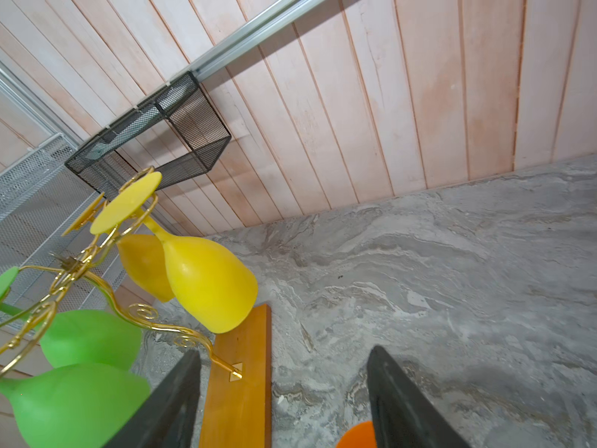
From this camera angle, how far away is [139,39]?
455 mm

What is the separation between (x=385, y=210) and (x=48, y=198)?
31.70 inches

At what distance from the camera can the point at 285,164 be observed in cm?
58.8

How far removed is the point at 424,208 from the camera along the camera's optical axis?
0.503m

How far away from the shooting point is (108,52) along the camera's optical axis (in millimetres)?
479

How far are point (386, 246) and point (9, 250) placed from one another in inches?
31.31

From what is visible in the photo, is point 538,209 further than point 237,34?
Yes

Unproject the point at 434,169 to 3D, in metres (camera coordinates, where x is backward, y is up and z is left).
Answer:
(-0.517, 0.101, -0.269)

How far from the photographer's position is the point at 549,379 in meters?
0.292

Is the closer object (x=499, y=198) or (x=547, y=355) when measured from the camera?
(x=547, y=355)

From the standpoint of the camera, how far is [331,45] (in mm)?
413

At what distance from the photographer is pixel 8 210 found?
45.6cm

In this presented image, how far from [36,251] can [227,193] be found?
427 mm

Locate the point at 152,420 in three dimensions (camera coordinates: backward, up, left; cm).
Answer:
(-6.2, -4.7, 3.8)

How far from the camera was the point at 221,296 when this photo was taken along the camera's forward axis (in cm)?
26.6

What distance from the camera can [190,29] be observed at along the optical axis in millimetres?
431

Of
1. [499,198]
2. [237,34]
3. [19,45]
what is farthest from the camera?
[19,45]

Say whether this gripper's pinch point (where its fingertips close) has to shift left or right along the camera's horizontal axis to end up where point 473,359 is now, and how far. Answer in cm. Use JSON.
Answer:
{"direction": "right", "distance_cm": 22.3}

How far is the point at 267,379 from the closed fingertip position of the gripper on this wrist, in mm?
369

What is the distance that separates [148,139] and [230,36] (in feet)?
1.188

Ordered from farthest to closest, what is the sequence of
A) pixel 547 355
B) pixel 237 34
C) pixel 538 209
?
pixel 538 209 > pixel 237 34 > pixel 547 355

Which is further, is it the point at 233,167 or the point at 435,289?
the point at 233,167

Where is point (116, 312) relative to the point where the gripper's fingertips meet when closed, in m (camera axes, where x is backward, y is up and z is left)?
(-0.192, -0.050, 0.213)

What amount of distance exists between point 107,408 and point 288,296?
325 mm

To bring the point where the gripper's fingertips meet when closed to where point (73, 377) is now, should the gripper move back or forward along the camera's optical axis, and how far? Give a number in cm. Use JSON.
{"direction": "forward", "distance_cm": 13.3}

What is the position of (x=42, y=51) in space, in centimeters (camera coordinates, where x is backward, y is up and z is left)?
(-49.5, 34.7, 55.2)

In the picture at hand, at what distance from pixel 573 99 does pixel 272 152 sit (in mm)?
494
